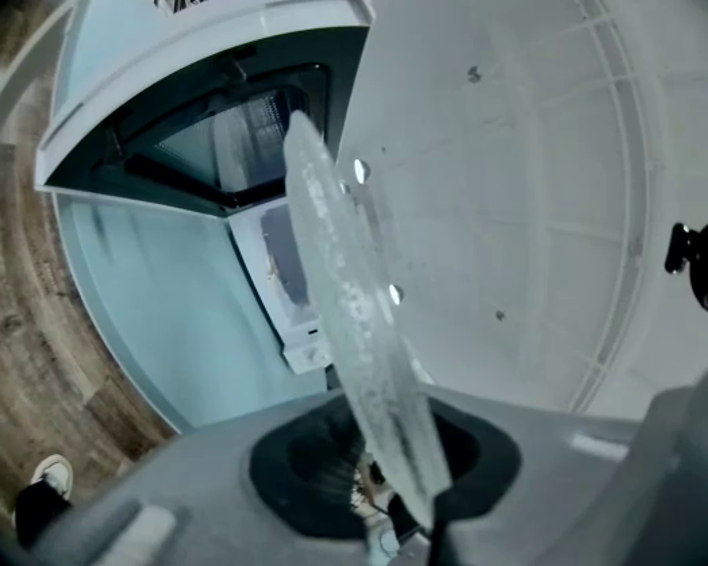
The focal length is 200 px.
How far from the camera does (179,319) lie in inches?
7.59

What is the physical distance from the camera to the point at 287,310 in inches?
19.76

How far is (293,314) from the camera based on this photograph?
510mm

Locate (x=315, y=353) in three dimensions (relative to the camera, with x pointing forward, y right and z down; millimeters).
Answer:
(508, -100, 181)

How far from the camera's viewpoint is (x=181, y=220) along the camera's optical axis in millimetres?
238

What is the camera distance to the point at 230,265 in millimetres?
373

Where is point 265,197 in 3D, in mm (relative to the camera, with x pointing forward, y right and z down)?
(376, -177, -169)

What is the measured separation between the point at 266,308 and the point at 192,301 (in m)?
0.258

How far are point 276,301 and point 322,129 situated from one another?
0.397 m

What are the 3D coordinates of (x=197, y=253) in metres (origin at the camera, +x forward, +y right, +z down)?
(0.267, -0.234, -0.045)

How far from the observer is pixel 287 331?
1.673 feet

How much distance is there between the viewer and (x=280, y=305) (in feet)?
1.622

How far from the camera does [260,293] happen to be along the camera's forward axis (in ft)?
1.539

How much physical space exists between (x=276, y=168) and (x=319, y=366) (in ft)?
1.543

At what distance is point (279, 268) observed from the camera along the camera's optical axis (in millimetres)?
482
